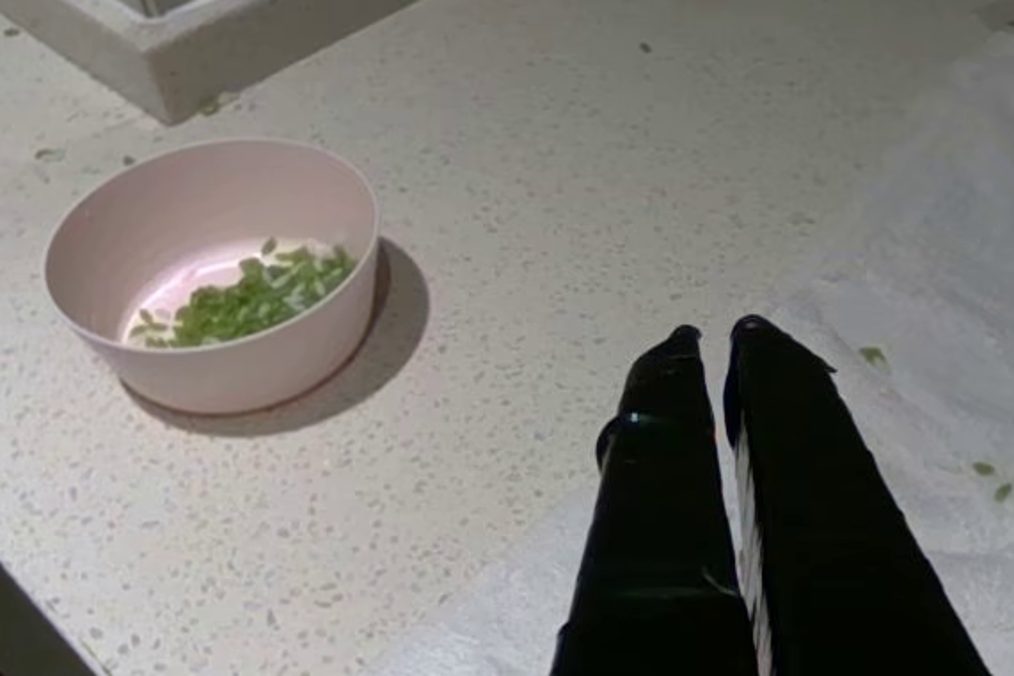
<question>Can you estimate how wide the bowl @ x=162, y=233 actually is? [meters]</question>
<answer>~0.119 m</answer>
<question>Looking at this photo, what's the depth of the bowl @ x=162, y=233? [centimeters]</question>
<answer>~45.4 cm</answer>
